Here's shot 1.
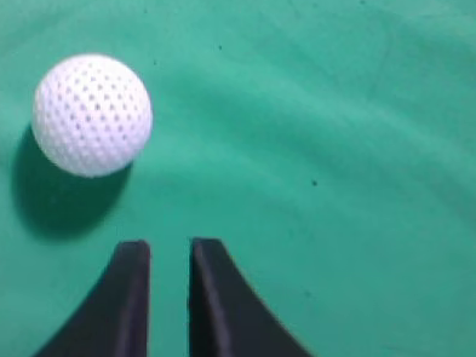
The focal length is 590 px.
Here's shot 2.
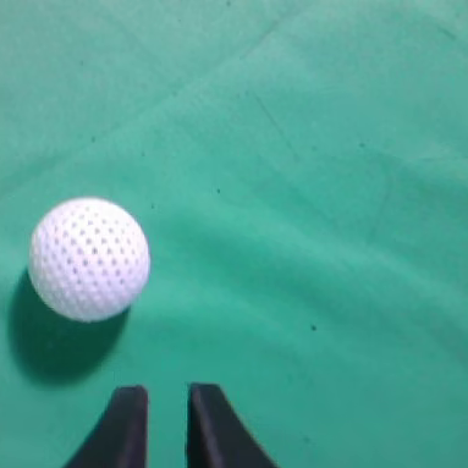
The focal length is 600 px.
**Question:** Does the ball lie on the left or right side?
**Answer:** left

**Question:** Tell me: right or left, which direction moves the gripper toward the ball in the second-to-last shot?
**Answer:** left

